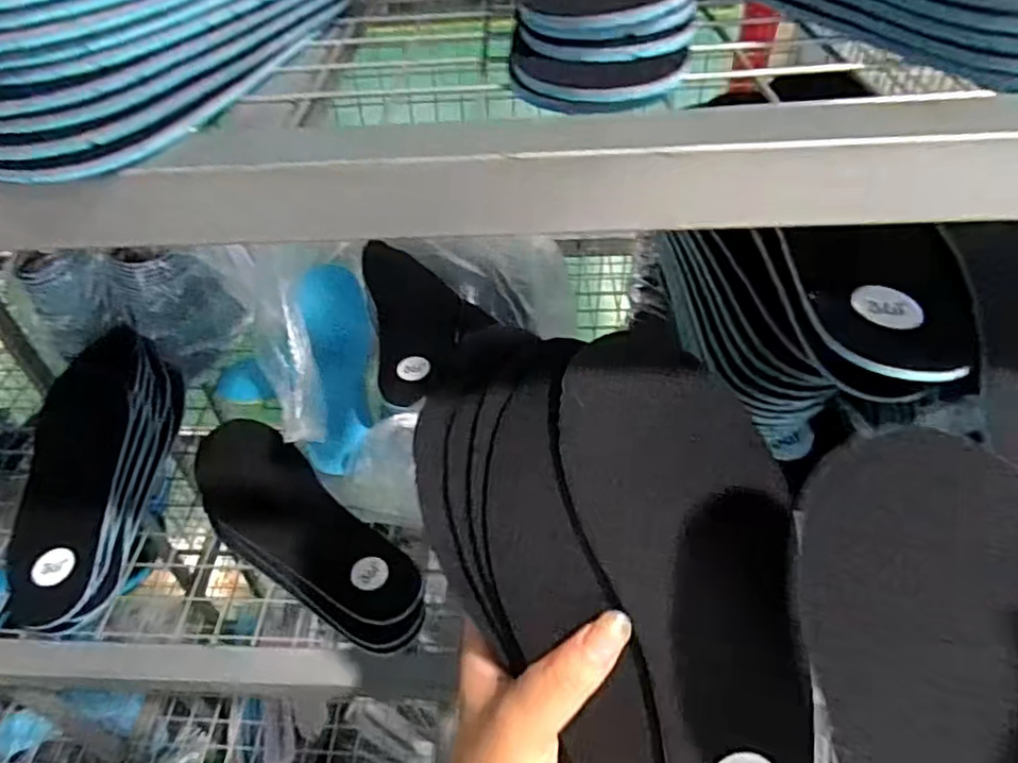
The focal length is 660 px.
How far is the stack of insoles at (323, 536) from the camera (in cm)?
51.4
